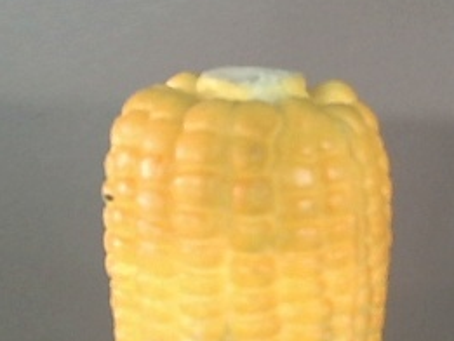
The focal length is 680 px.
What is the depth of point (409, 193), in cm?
27.4
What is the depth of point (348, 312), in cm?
11.5
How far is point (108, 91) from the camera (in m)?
0.272
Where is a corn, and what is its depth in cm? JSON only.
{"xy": [246, 192], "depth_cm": 10.8}
